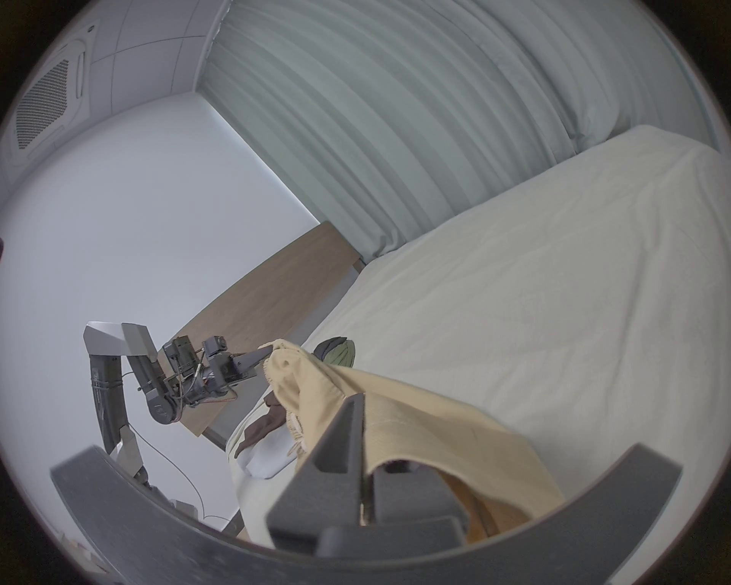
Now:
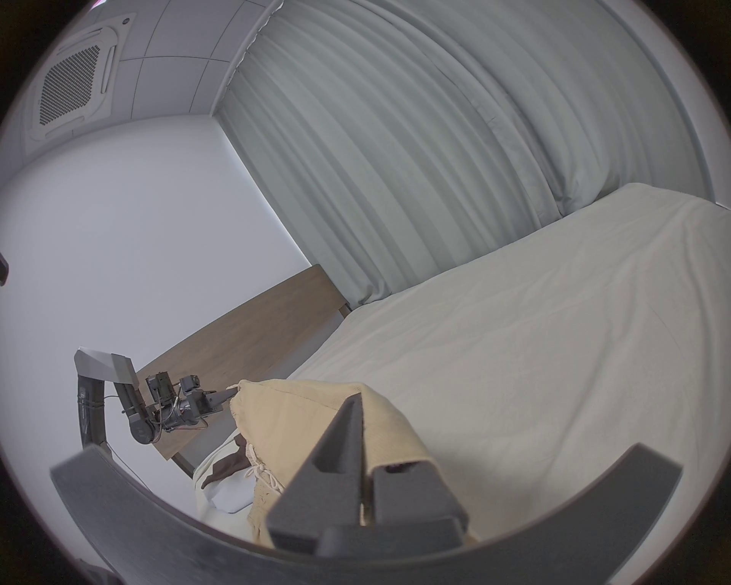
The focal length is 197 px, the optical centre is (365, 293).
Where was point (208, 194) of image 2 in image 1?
[205, 166]
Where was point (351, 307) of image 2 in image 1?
[365, 261]
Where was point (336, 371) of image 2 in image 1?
[360, 318]
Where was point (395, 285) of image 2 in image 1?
[409, 233]
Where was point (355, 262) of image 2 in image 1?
[365, 213]
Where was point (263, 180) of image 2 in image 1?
[259, 144]
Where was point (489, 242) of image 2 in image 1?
[504, 179]
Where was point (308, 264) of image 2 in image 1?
[317, 222]
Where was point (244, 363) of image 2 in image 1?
[265, 326]
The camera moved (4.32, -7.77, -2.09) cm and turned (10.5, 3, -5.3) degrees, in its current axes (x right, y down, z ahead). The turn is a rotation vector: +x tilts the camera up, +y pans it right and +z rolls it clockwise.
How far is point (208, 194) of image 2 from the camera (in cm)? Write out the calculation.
Same point in image 1: (205, 166)
Lens distortion: too large to triangulate
Depth by eye ≈ 112.9 cm
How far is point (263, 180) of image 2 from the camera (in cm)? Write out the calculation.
Same point in image 1: (259, 144)
Lens distortion: too large to triangulate
Depth by eye ≈ 135.7 cm
